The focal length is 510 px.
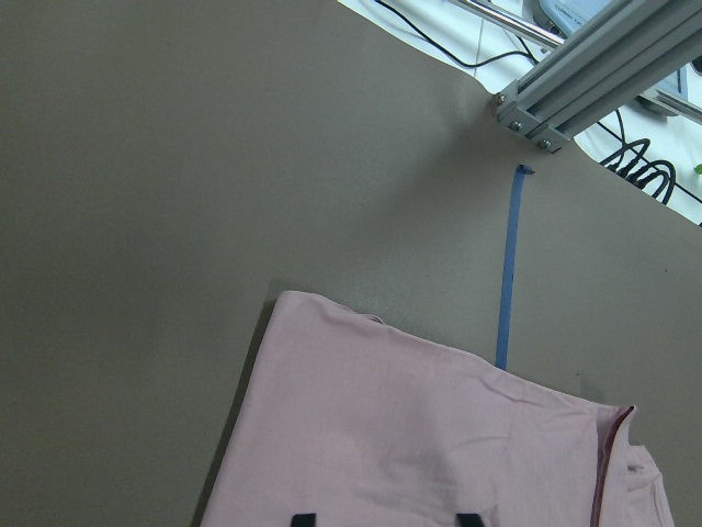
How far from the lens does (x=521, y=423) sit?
1.130 feet

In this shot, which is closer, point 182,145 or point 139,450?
point 139,450

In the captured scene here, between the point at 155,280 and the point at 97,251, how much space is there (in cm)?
3.1

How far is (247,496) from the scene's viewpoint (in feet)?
0.824

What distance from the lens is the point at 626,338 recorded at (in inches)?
16.60

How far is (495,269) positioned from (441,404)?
0.115 meters

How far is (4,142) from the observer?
0.256 meters

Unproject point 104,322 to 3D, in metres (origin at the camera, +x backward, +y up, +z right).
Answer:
(-0.250, -0.027, -0.121)

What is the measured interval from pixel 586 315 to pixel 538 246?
2.65 inches

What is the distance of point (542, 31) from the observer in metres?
0.617

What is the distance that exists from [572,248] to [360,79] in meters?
0.222

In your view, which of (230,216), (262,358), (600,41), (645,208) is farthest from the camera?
(645,208)

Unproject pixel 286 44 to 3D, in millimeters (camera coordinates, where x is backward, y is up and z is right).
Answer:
(-358, 156, -45)

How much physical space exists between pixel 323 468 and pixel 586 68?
327mm

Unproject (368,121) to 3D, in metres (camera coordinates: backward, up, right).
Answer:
(-0.370, 0.105, 0.012)

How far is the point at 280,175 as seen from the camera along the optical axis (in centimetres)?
32.2

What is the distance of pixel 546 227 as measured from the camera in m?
0.421

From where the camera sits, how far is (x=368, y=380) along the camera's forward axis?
0.303 metres

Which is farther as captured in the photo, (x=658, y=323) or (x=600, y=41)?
(x=658, y=323)

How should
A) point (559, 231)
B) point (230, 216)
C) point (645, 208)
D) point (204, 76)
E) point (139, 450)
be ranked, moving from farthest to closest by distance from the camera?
point (645, 208) > point (559, 231) > point (204, 76) > point (230, 216) > point (139, 450)

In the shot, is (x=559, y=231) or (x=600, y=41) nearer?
(x=600, y=41)

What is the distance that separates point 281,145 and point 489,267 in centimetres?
17.4

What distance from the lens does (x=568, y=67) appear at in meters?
0.373
